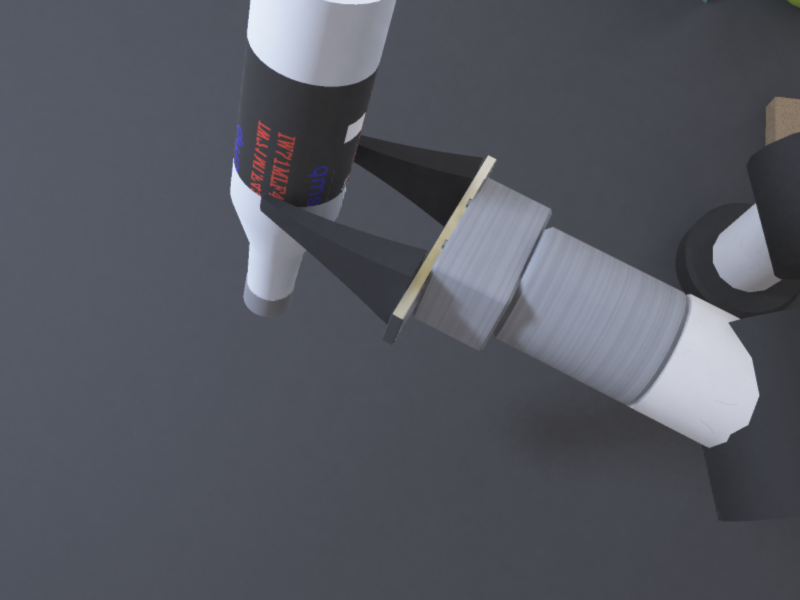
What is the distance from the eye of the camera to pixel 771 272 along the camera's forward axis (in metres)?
0.65

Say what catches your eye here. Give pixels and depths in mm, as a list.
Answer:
- bottle (300, 124): 354 mm

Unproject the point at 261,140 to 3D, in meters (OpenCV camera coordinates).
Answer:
(-0.064, -0.074, 0.368)

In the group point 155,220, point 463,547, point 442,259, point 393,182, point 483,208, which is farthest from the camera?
point 155,220

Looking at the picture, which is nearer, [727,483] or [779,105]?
[727,483]

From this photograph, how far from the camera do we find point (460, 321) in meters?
0.38

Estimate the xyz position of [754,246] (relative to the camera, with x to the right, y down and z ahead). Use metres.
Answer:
(0.285, -0.043, 0.638)

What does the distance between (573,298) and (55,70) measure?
25.71 inches

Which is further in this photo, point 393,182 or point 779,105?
point 779,105

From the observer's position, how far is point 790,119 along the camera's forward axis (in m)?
0.76

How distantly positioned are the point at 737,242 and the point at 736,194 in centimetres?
12.7

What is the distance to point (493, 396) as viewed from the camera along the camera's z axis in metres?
0.72

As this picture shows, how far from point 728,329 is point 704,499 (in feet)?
1.24

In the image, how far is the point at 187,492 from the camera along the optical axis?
2.283 feet

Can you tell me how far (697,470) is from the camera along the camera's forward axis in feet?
2.30

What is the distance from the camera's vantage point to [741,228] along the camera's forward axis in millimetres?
656

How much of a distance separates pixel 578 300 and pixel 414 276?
0.08m

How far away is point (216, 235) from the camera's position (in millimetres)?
757
